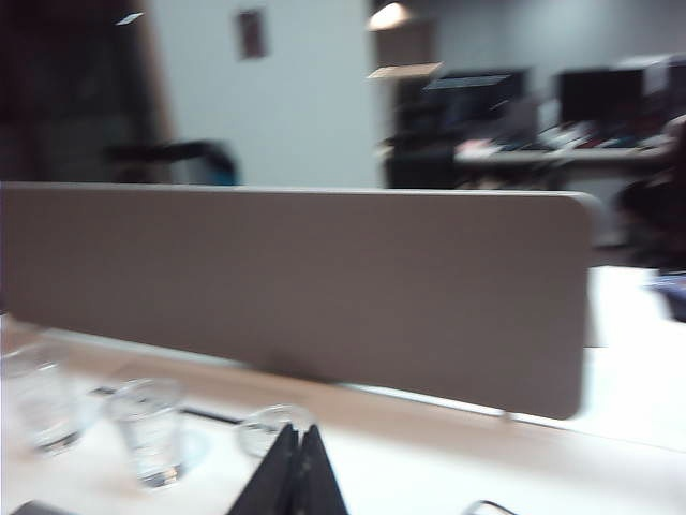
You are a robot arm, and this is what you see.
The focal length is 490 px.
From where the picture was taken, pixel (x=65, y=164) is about 3.32 meters away.
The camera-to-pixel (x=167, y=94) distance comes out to 2.47 meters.
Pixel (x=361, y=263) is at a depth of 0.72 meters.
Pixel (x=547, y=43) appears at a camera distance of 3.89 meters.
